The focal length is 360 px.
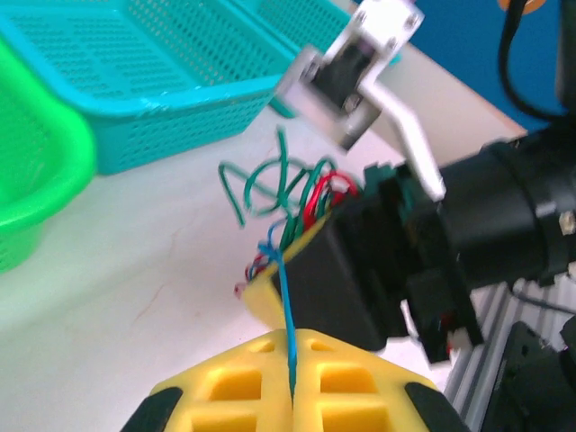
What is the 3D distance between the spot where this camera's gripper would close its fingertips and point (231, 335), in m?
0.194

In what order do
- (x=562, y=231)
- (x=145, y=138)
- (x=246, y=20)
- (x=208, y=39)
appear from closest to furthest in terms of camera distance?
(x=562, y=231) < (x=145, y=138) < (x=246, y=20) < (x=208, y=39)

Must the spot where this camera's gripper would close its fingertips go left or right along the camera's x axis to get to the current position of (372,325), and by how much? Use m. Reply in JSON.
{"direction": "right", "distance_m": 0.033}

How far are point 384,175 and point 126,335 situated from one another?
0.204 m

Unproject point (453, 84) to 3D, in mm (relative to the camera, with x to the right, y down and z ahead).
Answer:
(263, -210, 561)

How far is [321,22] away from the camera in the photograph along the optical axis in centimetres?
63.4

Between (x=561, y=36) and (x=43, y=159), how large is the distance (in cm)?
26.5

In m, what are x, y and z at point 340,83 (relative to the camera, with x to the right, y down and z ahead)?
(0.019, -0.049, 0.131)

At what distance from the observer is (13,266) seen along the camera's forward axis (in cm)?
24.0

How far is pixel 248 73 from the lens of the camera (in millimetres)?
427

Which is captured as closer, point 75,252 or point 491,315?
point 75,252

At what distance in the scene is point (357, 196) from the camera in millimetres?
152

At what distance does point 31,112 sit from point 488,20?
1.887ft

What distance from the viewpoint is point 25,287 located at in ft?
0.776

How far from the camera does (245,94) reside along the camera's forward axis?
313 mm

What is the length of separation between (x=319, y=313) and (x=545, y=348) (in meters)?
0.399

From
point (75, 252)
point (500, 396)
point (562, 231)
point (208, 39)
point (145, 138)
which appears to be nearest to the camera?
point (562, 231)

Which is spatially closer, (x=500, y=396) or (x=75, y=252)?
(x=75, y=252)

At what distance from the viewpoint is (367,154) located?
0.540 m

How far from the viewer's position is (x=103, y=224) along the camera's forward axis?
0.289 metres

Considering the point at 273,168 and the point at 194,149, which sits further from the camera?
the point at 273,168

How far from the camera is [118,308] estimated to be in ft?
0.829

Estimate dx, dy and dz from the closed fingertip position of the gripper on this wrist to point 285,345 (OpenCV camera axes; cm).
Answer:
(-0.2, -0.5, -1.3)

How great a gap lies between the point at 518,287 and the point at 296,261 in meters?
0.461

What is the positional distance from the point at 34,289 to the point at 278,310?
0.188m

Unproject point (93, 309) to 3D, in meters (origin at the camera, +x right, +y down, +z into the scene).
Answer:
(-0.136, 0.065, 0.245)

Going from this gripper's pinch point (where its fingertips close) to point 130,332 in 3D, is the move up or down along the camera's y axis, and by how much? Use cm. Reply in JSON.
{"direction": "down", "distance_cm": 4.7}
